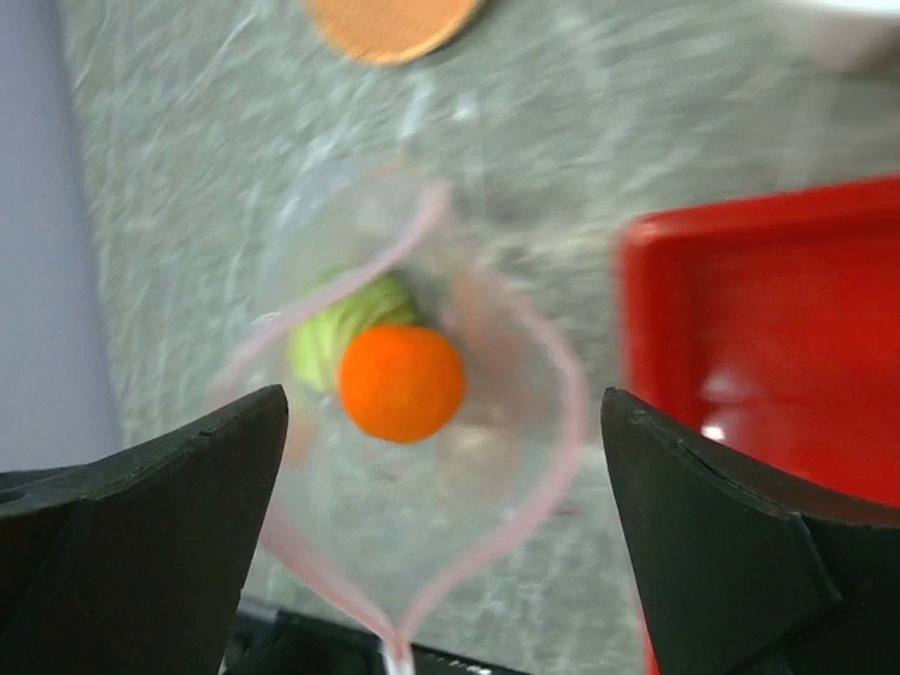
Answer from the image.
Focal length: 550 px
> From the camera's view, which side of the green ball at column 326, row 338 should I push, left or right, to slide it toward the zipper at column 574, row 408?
Left.
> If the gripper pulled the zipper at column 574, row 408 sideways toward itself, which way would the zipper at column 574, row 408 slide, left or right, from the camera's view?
Left.
